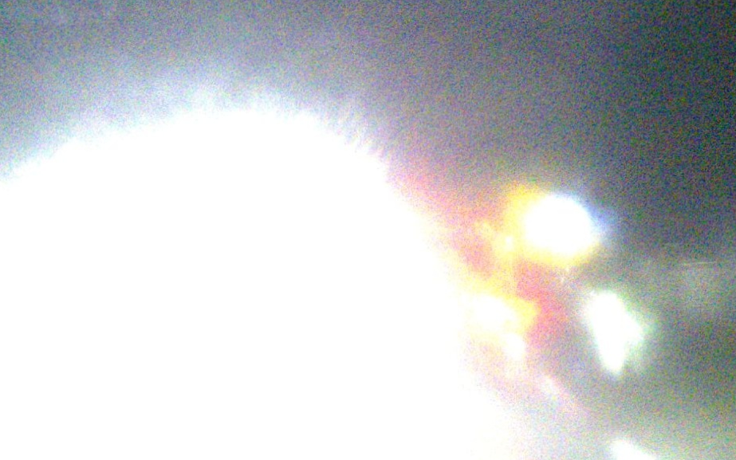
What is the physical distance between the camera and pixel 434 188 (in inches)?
1043

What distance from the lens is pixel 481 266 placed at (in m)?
26.4

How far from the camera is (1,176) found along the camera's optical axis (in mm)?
77768

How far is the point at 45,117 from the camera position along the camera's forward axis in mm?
77783

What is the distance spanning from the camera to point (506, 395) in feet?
86.8

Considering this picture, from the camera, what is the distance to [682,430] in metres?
19.6

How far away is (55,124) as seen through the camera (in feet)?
255

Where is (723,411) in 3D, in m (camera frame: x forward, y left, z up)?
(20.38, -2.66, -1.35)

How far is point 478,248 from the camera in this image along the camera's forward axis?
2640 centimetres

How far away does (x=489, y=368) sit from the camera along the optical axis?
26.3 metres
